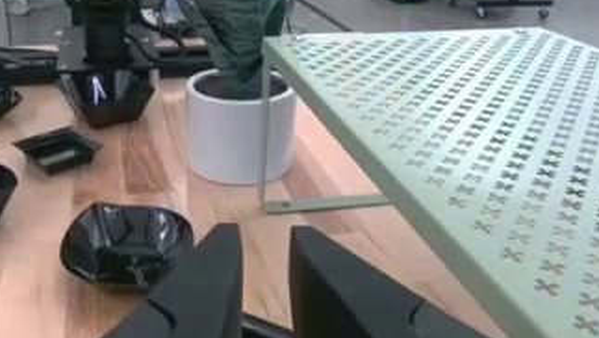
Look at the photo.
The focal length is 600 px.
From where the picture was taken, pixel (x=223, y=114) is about 18.7 in away.
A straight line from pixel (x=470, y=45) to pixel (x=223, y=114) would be 7.3 in long.
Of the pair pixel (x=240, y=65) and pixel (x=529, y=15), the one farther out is pixel (x=529, y=15).
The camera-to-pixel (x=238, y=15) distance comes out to 17.4 in.
